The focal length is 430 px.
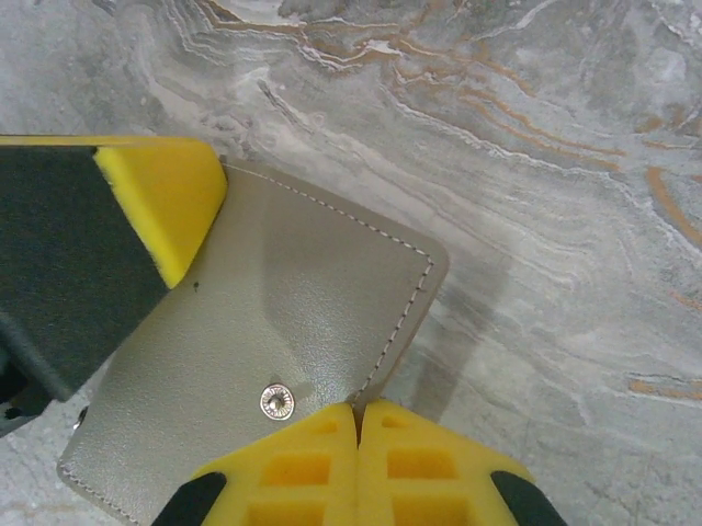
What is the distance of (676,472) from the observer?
0.304ft

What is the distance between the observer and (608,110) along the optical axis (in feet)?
0.340

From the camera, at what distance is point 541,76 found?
0.109m

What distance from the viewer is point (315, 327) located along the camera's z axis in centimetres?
10.9

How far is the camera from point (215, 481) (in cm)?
6.2

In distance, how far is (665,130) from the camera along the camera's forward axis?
0.327ft

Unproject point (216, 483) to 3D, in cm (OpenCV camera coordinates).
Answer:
(-2.0, 3.2, 6.2)

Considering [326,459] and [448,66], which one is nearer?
[326,459]

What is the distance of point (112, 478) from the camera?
122mm

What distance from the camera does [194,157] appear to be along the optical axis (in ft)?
0.362

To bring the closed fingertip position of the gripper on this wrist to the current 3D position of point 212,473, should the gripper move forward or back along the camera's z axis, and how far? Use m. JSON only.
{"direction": "back", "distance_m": 0.029}

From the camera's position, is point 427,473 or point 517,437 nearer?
point 427,473

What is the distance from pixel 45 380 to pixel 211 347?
0.038 meters

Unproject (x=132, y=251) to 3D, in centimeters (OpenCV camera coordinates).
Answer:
(-4.9, -0.3, 9.4)

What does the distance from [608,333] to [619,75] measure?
0.207 feet

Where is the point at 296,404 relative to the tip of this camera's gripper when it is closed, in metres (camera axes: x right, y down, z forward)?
(-0.015, 0.000, 0.014)

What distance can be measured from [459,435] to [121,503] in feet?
0.340

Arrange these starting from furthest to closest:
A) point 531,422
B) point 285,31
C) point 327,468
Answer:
point 285,31, point 531,422, point 327,468

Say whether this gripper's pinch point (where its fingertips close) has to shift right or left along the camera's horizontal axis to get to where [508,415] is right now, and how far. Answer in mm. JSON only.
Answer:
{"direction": "right", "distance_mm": 37}

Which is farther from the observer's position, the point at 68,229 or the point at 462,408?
the point at 462,408

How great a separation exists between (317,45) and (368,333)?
0.289ft

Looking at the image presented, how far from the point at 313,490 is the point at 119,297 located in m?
0.063

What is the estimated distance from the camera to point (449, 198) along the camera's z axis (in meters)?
0.113

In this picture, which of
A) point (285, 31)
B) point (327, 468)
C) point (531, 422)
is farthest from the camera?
point (285, 31)

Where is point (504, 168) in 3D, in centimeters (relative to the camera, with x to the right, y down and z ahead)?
(3.9, -2.5, 11.0)

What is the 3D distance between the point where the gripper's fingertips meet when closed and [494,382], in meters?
0.037
